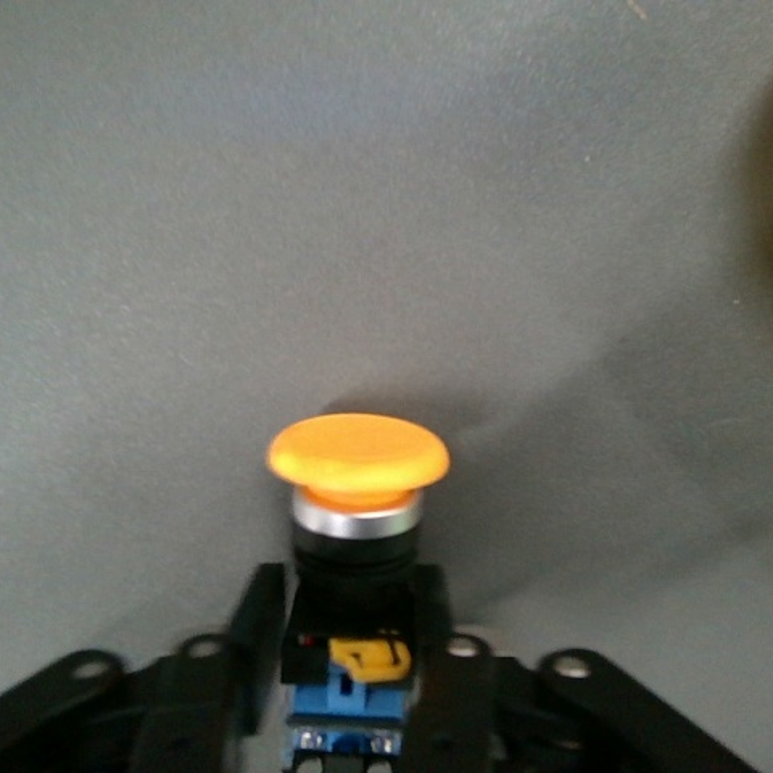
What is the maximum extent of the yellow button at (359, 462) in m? 0.039 m
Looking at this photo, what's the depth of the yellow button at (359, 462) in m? 0.129 m
